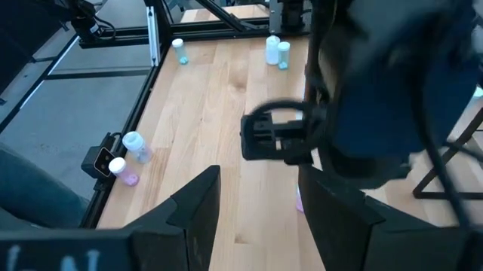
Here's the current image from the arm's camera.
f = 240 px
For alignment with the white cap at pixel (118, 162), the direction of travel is left.
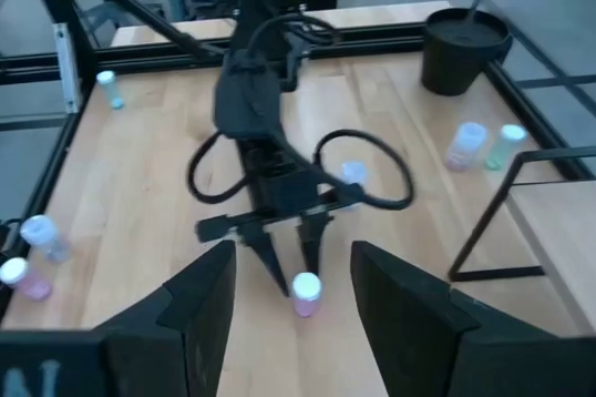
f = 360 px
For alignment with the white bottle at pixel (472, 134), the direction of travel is right.
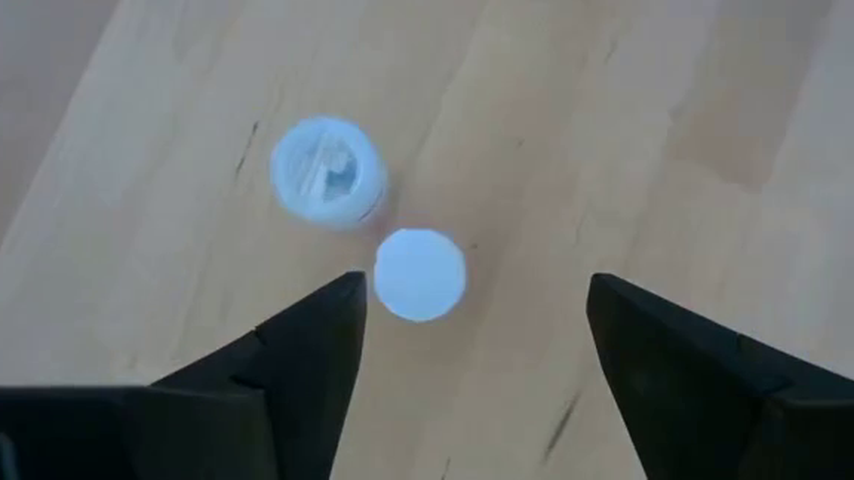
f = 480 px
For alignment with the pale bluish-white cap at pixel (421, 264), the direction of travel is left.
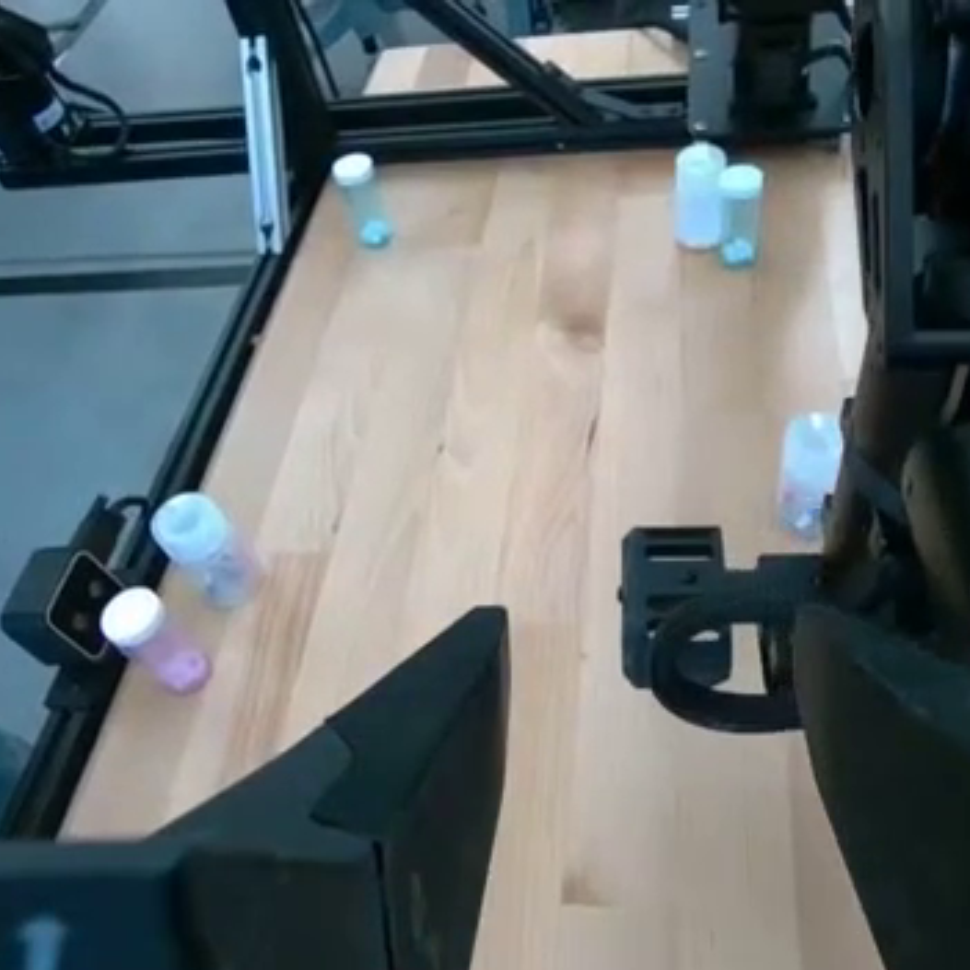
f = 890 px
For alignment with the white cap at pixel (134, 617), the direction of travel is left.
